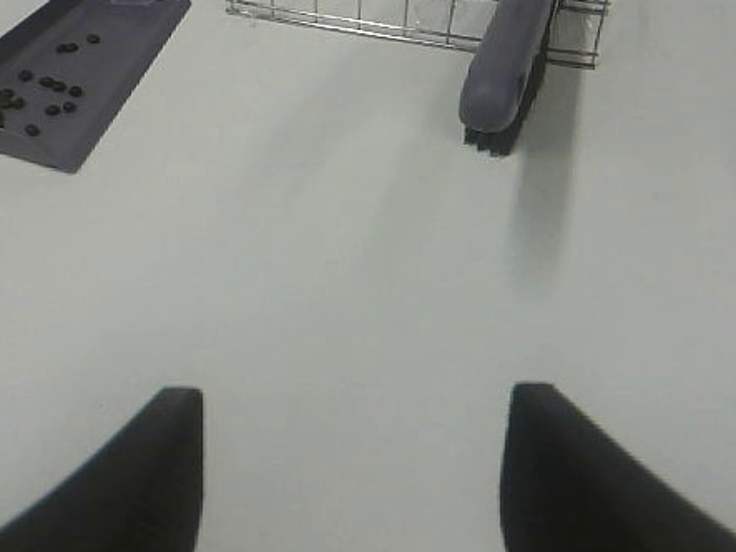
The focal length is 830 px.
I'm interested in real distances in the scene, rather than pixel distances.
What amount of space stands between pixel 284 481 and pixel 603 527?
0.327m

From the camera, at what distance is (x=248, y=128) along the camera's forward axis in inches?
22.33

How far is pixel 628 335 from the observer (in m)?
0.459

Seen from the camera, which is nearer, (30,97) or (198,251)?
(198,251)

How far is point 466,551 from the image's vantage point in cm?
37.9

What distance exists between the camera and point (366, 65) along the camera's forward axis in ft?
2.034

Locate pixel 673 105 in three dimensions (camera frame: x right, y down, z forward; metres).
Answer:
(0.219, -0.122, 0.596)

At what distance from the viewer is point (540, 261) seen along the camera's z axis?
1.616ft

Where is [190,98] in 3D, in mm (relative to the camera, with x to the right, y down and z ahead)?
(-127, -127, 587)

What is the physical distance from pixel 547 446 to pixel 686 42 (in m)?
0.628

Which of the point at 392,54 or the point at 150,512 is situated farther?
the point at 392,54

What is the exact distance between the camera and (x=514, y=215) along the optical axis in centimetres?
51.8

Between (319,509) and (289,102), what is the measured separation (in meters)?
0.307

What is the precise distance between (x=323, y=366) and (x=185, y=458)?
0.337 meters

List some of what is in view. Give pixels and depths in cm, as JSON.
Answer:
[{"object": "dustpan", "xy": [5, 88], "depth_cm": 57.9}, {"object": "brush", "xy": [515, 15], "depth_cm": 44.9}]

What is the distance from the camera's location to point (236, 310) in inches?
18.20

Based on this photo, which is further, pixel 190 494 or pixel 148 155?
pixel 148 155

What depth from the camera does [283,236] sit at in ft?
1.640
